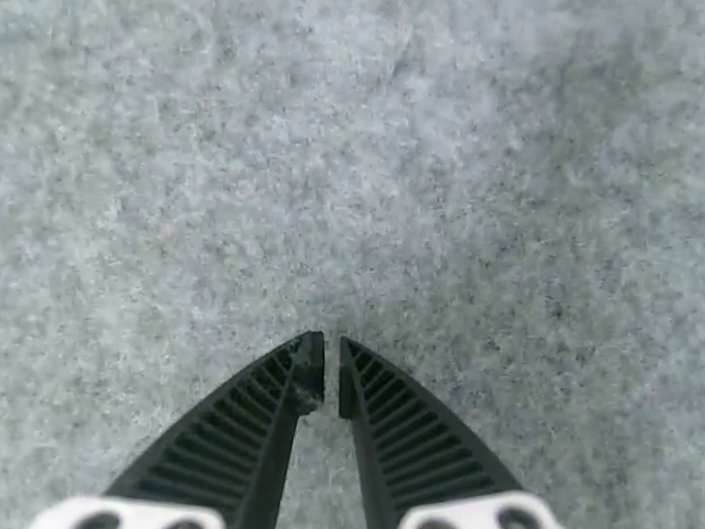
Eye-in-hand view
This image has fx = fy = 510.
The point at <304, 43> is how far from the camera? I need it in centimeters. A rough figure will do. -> 15 cm
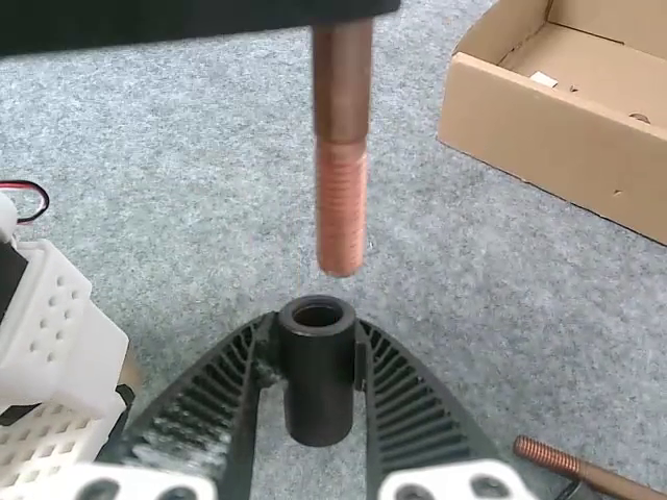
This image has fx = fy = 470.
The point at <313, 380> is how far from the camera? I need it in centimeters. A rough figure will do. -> 12 cm
